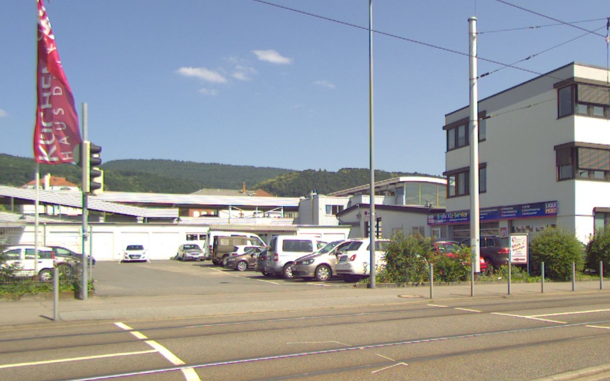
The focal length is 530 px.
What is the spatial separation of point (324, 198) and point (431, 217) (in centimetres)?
3572

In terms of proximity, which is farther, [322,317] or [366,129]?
[366,129]

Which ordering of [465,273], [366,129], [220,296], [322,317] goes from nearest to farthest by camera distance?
[322,317] < [220,296] < [366,129] < [465,273]

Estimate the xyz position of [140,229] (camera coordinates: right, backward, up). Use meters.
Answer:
(-14.66, -48.78, -3.49)

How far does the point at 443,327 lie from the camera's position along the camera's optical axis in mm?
8368

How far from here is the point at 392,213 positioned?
48.0 metres

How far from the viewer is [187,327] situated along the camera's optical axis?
28.5 ft

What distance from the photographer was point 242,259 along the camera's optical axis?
1216 inches

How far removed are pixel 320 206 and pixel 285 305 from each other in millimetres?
64193

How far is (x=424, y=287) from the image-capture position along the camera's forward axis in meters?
15.7

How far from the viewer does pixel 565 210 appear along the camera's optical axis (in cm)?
2824

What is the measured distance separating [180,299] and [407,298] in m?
5.54

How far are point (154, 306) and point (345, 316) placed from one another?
4170mm

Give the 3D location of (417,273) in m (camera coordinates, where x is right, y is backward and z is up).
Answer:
(3.79, -17.28, -2.68)

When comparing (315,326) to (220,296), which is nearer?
(315,326)

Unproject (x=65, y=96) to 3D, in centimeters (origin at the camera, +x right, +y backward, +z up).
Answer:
(-564, -1333, 212)

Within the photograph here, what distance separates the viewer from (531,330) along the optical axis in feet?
26.1

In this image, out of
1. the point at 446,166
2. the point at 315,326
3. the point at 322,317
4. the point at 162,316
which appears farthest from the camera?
the point at 446,166

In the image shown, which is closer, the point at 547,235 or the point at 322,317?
the point at 322,317

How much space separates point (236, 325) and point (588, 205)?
1017 inches

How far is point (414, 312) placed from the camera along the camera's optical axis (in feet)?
34.4

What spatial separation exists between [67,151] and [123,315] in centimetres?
435

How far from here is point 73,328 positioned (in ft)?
29.5
